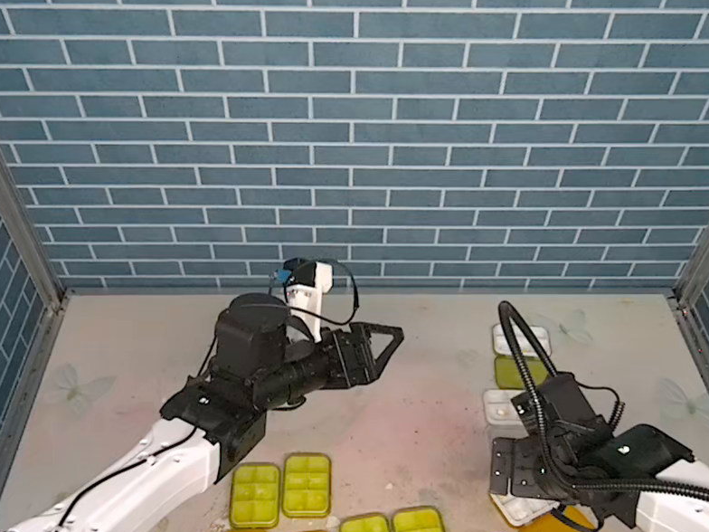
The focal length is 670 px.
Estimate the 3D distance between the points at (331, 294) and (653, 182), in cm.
66.2
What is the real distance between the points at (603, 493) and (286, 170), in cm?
70.7
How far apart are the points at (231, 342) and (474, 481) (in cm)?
52.0
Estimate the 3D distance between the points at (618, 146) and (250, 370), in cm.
73.9
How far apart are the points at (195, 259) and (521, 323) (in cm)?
68.8
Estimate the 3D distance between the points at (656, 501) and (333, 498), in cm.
51.3
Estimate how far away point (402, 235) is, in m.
1.178
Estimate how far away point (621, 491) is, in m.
0.572
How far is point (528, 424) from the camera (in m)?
0.670
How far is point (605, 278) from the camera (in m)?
1.257
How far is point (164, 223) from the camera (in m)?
1.151
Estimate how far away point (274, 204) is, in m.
1.120
